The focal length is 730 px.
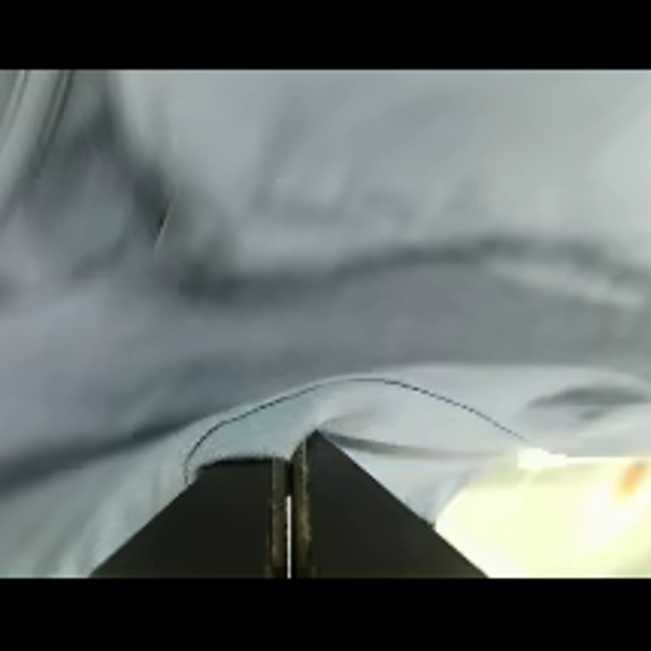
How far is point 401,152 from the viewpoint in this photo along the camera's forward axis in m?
0.255

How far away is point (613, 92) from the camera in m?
0.299

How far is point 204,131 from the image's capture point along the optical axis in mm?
207

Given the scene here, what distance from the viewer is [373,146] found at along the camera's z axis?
0.248 meters

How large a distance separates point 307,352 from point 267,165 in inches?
2.72

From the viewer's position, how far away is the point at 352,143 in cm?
24.2

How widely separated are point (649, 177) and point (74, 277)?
0.848ft

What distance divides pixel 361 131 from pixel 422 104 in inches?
0.98

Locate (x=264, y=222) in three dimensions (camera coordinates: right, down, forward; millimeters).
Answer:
(-19, -33, 233)

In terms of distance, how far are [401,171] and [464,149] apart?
0.092 feet

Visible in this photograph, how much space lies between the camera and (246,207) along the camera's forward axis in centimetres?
22.6

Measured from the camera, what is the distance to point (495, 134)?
0.273 metres

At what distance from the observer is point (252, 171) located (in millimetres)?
222

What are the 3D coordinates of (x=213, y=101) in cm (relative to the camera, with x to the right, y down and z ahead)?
(-3.2, -6.3, 20.5)

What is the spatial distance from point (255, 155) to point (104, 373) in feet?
0.260

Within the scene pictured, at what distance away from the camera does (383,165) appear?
0.254m

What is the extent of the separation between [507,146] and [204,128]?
0.127 m

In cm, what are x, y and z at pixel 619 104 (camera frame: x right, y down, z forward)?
(12.0, -9.1, 30.4)
